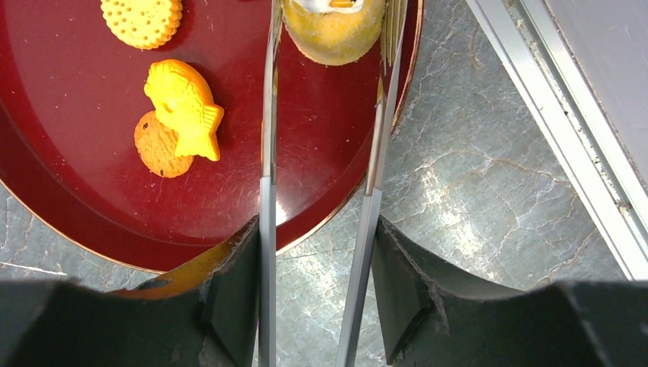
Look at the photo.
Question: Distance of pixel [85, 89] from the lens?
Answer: 8.6 inches

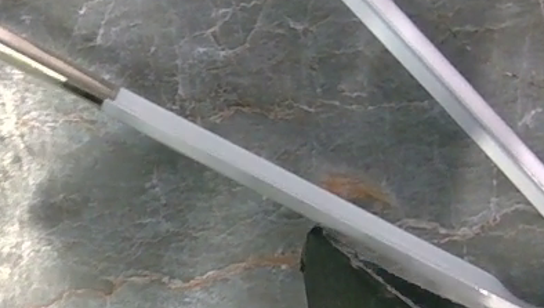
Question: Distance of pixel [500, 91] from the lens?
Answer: 6.2 inches

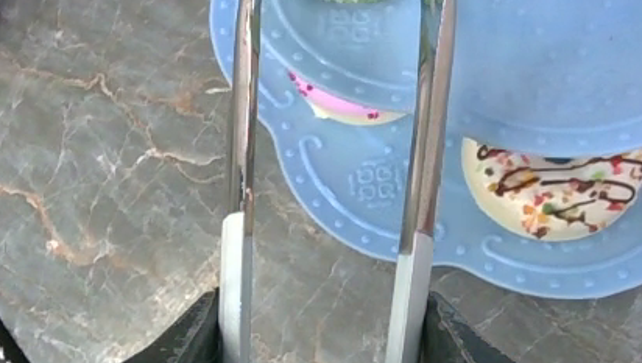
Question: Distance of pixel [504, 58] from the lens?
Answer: 6.9 inches

